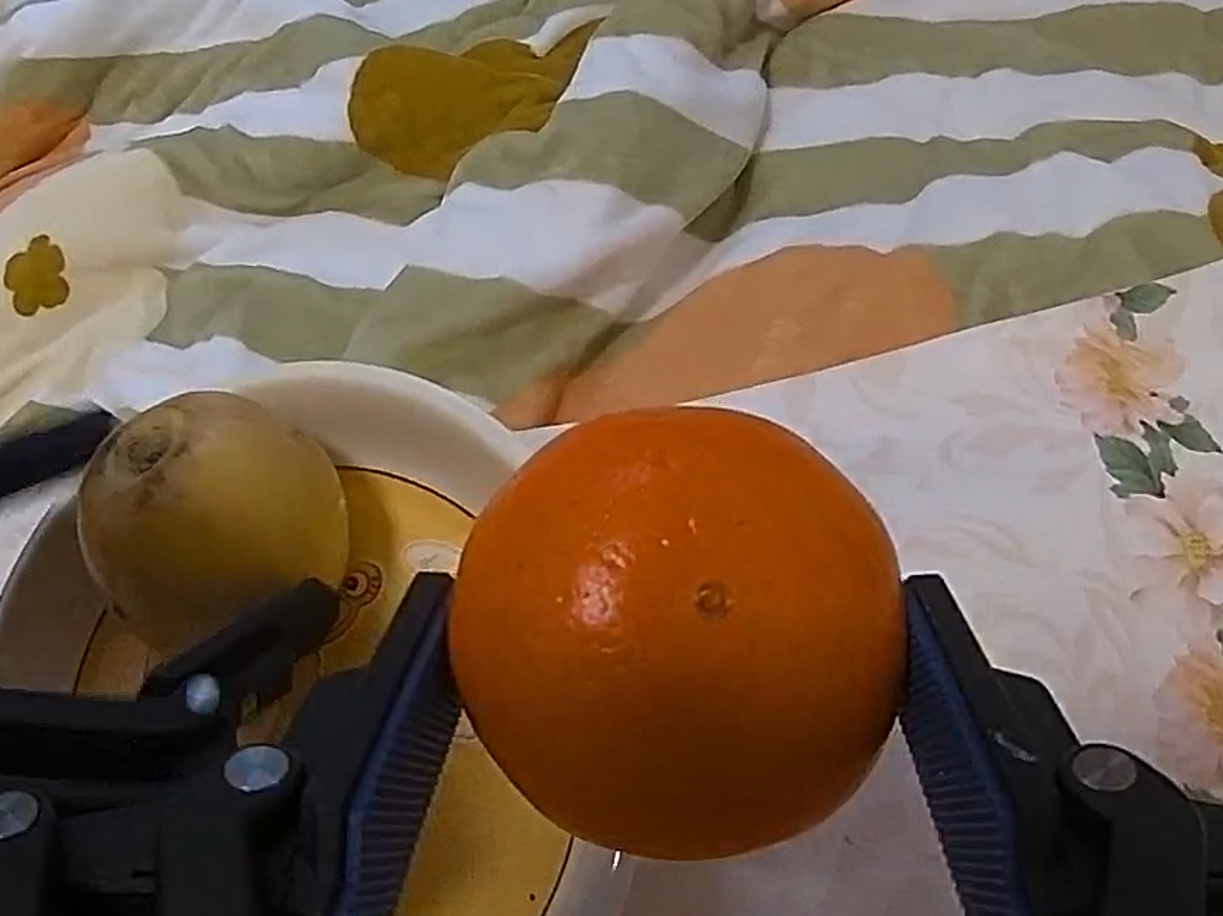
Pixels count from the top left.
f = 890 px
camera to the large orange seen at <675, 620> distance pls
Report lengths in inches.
3.5in.
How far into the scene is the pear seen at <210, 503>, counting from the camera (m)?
0.178m.
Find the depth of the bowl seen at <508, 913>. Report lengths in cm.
17.3cm.
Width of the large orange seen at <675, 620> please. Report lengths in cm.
5.3cm.
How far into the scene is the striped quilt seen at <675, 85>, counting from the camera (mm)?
520mm.
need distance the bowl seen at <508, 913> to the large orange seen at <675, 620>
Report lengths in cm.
13.4cm.
